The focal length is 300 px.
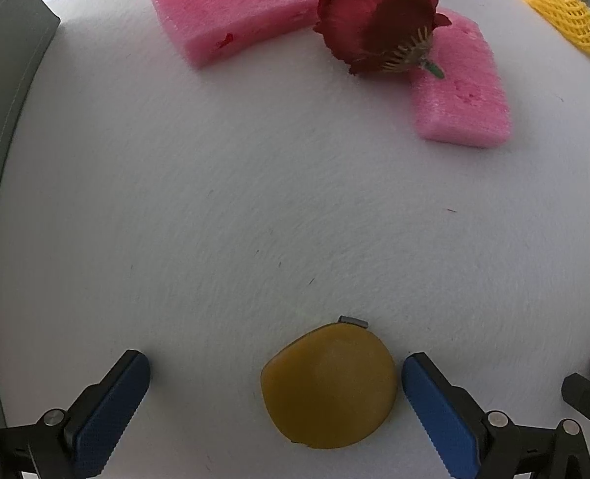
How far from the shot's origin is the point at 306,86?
117mm

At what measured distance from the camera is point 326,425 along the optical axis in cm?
9.6

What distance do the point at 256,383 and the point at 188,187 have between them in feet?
0.259

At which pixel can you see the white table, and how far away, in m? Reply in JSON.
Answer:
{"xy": [247, 206], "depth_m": 0.110}

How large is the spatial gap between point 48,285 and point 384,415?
0.153m

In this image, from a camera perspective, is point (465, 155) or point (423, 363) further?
point (465, 155)

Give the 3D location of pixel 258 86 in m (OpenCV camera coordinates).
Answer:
(-0.014, -0.065, 0.115)

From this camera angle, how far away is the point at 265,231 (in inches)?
4.34

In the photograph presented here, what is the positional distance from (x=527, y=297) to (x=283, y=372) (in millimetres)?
127

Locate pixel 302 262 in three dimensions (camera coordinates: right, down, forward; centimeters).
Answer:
(0.3, 0.8, 11.0)

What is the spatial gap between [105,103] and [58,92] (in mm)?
38

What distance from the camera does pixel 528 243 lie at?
0.400ft

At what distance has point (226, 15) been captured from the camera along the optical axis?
0.099 meters

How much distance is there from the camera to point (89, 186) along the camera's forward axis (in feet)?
0.346

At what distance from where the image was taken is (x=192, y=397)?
0.333ft

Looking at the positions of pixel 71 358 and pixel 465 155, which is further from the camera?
pixel 465 155

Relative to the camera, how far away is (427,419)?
0.268ft

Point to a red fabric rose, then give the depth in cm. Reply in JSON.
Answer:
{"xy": [380, 18], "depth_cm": 8.5}
